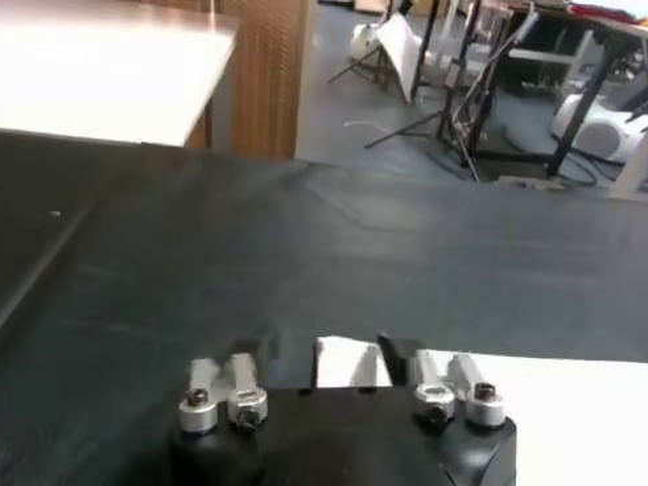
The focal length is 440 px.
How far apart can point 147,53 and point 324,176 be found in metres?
0.407

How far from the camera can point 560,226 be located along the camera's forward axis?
0.358 metres

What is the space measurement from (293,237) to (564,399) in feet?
0.627

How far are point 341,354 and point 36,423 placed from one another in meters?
0.141

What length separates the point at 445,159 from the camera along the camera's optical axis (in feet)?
7.707

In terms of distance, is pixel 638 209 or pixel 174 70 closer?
pixel 638 209

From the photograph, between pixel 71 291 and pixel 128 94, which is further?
pixel 128 94

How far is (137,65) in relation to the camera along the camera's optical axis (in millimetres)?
563

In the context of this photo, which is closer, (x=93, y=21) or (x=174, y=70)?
(x=174, y=70)

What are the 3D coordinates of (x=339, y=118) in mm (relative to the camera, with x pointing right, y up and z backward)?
(94, 760, -2651)

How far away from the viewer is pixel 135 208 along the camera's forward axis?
30.4 centimetres

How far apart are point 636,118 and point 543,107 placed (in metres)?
0.982

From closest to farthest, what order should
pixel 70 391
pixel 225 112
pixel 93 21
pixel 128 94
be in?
pixel 70 391 → pixel 128 94 → pixel 93 21 → pixel 225 112

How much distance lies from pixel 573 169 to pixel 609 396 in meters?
2.516

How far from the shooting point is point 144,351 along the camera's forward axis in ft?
0.706

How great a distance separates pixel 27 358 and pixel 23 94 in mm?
368

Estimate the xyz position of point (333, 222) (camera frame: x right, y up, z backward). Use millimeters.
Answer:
(6, 15, -321)

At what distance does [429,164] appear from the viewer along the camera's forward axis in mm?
2287

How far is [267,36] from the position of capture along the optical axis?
0.808 metres

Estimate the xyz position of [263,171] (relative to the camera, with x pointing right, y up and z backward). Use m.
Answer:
(-0.052, 0.060, -0.365)

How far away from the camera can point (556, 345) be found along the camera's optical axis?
0.257 metres

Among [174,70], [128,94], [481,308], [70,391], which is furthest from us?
[174,70]

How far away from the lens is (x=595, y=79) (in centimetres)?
203.8
